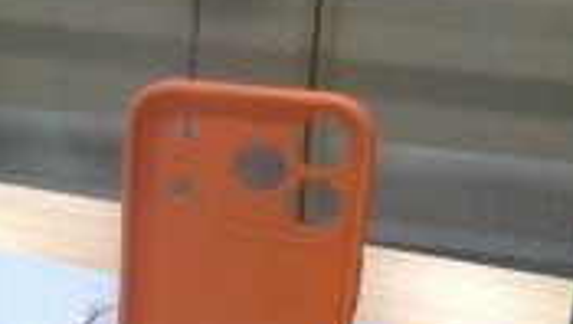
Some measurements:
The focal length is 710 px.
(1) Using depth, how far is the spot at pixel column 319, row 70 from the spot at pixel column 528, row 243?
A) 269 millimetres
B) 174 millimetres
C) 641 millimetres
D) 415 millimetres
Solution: C)
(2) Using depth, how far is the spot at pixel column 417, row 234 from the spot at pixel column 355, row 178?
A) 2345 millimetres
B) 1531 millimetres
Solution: B)
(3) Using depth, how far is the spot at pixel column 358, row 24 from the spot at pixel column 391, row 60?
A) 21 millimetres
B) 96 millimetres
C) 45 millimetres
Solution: B)
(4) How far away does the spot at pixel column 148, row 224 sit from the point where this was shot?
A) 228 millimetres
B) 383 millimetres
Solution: A)
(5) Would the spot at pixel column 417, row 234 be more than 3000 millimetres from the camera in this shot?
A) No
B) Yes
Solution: A)
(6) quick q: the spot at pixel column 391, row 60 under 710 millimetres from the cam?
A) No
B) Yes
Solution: A)
